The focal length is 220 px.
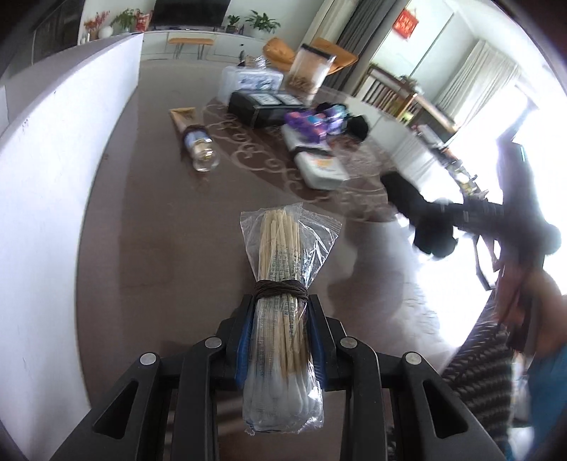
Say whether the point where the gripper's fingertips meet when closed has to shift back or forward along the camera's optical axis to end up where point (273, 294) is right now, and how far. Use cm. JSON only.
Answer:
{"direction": "back", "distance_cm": 2.3}

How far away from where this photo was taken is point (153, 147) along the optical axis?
18.7 cm

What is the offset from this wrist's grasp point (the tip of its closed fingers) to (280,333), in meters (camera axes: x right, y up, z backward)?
(0.001, -0.006, 0.038)

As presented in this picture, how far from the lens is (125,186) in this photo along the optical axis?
6.04 inches

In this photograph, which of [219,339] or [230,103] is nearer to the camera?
[219,339]

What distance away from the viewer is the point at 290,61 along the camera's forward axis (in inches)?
57.20

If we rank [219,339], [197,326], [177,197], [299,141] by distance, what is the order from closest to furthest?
[219,339]
[197,326]
[177,197]
[299,141]

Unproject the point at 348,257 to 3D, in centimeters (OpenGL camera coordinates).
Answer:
(6.7, -1.5, -20.2)

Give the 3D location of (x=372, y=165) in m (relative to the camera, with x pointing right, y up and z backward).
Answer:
(0.164, 0.135, -0.338)

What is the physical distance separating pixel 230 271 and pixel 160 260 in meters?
0.053

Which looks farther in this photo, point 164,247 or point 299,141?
point 299,141

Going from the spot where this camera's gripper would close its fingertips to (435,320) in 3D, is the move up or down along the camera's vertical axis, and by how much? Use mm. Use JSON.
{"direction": "down", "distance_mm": 62}

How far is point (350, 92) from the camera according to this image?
219.0 centimetres

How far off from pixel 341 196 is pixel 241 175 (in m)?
0.119

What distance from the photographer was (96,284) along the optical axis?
109 millimetres

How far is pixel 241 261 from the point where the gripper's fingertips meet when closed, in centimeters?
4.6

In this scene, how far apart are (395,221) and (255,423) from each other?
0.286m

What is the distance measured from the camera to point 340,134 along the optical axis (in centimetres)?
35.4

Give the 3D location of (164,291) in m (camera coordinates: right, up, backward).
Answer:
(-0.077, -0.033, -0.129)

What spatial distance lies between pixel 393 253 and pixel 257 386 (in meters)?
0.218

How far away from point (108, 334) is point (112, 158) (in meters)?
0.168

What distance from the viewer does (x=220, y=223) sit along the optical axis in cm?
17.1

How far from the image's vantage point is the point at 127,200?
0.148m

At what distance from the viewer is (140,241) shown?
13.7 centimetres

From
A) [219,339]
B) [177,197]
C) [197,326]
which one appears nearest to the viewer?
[219,339]

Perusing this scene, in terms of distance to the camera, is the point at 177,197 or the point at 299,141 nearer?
the point at 177,197

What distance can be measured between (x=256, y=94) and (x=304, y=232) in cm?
23.6
